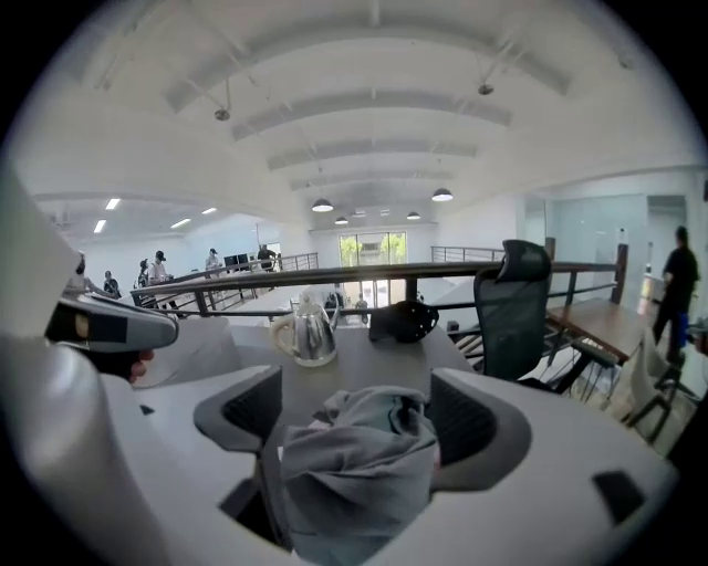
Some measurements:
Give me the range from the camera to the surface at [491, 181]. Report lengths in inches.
121.5
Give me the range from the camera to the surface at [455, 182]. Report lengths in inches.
181.5
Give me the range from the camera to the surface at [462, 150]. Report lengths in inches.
127.3
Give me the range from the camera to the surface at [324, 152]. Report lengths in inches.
138.1
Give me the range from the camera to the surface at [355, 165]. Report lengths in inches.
163.9
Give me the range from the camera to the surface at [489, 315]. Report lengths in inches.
20.8
